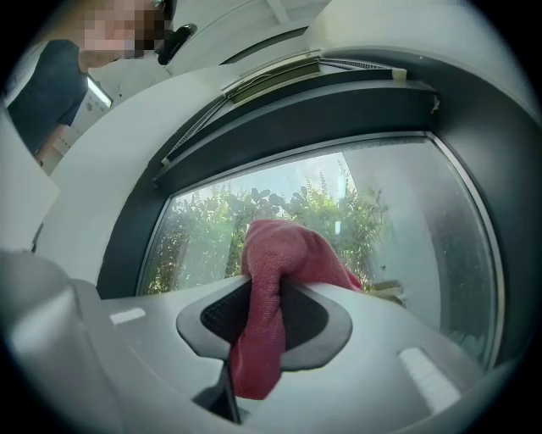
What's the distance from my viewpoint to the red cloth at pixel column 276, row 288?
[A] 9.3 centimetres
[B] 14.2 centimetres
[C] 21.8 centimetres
[A] 9.3 centimetres
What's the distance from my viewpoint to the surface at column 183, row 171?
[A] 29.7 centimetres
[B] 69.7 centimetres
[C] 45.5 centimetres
[A] 29.7 centimetres
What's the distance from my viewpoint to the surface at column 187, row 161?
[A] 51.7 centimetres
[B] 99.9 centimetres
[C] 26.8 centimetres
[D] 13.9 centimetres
[C] 26.8 centimetres
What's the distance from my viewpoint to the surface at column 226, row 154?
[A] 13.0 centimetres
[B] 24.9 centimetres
[B] 24.9 centimetres
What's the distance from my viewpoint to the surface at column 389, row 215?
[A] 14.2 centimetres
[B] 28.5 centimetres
[A] 14.2 centimetres
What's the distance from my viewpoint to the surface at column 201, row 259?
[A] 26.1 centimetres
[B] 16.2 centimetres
[A] 26.1 centimetres
